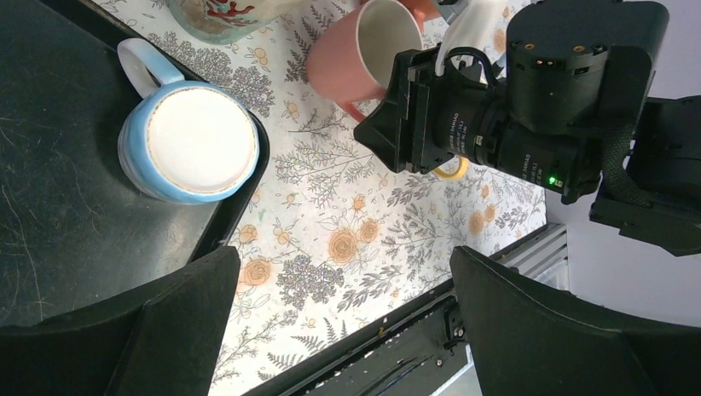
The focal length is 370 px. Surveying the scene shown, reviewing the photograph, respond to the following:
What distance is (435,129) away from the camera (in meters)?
0.285

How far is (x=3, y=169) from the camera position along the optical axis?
0.821ft

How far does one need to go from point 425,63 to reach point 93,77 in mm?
251

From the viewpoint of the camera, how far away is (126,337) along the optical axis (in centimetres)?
7.4

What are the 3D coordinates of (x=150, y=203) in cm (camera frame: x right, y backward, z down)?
(-16.6, -30.4, 0.4)

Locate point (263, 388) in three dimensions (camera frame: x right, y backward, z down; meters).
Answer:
(-0.089, -0.374, 0.197)

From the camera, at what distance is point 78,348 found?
6.1cm

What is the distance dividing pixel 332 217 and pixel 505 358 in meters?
0.325

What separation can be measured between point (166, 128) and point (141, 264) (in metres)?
0.136

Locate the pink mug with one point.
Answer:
(360, 54)

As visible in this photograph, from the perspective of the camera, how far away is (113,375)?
70 millimetres

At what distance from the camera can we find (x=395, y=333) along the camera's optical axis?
1.583 ft

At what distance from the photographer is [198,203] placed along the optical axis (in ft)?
0.823

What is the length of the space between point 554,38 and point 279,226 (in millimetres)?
285

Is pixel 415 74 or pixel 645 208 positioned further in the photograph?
pixel 415 74

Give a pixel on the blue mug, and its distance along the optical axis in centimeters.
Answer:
(189, 140), 23.8 centimeters

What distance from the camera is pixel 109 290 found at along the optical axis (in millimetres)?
289

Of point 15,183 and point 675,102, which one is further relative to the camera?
point 15,183

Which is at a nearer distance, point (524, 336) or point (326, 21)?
point (524, 336)
